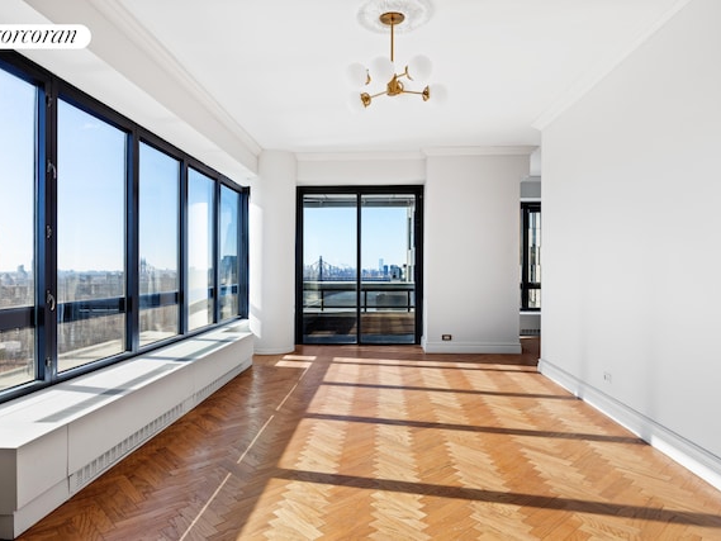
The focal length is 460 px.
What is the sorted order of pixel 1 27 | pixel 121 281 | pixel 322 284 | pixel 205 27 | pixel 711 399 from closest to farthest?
pixel 1 27
pixel 711 399
pixel 205 27
pixel 121 281
pixel 322 284

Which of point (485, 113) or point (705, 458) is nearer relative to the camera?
point (705, 458)

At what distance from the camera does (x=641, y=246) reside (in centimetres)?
358

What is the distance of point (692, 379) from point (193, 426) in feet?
12.0

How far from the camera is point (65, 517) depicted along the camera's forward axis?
7.78 feet

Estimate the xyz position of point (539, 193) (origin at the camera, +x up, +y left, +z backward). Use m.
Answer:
(1.51, -3.49, -9.09)

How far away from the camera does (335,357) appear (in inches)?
262

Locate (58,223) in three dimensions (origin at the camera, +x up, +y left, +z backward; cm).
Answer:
(33, 214, -329)

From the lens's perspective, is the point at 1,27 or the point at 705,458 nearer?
the point at 1,27

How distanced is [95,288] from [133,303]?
0.49 meters

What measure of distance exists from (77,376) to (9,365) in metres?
0.57

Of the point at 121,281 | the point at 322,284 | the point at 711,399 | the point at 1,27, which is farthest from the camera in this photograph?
the point at 322,284

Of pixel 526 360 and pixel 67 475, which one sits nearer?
pixel 67 475

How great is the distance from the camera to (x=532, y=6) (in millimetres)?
3200

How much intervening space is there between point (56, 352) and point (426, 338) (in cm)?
508

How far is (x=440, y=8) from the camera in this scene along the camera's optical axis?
3.19 meters

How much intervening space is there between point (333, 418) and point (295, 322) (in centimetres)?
399

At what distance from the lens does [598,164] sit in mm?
4287

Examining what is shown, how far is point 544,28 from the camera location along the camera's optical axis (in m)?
3.50

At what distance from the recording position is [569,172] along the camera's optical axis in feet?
16.2

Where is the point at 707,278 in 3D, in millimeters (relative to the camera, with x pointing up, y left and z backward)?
(-47, -2143, -2872)

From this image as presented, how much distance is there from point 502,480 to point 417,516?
70 cm

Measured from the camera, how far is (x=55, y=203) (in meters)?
3.17
